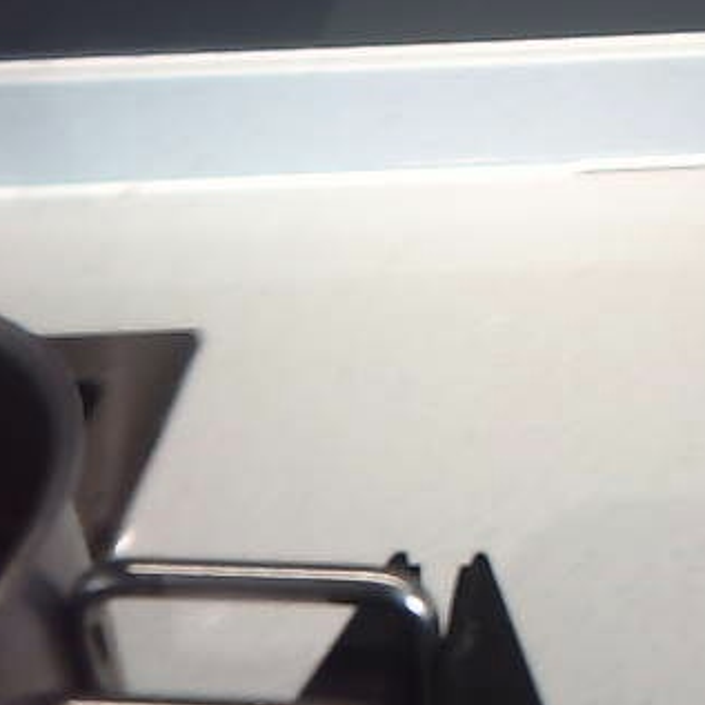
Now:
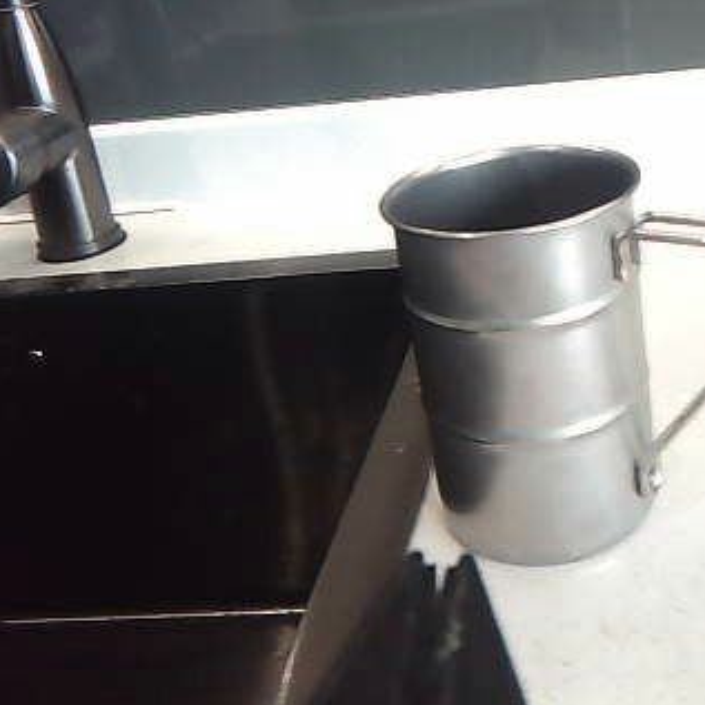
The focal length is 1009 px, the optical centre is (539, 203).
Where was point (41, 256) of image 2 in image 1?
out of view
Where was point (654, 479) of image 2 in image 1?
out of view
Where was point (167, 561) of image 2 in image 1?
out of view
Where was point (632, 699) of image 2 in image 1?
out of view
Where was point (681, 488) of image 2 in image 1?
out of view
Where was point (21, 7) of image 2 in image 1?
out of view
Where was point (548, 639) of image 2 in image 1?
out of view
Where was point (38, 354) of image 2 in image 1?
out of view
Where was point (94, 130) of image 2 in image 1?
out of view
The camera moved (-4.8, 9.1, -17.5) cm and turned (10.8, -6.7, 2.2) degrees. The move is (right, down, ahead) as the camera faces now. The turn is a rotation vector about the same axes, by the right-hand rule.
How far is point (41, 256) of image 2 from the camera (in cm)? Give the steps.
Same point in image 1: out of view, so can't triangulate
Depth ≈ 59.1 cm
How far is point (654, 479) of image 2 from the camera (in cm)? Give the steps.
Same point in image 1: out of view, so can't triangulate
Depth ≈ 31.0 cm
